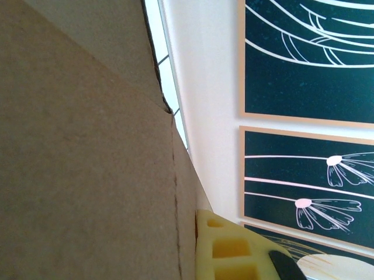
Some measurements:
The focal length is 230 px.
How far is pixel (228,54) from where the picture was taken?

Approximately 0.372 m

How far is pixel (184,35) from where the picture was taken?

Approximately 0.375 m

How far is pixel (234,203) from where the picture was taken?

Approximately 0.628 m

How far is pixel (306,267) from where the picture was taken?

Approximately 0.700 m

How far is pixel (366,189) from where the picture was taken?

Approximately 0.438 m

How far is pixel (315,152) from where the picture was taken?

Approximately 0.429 m

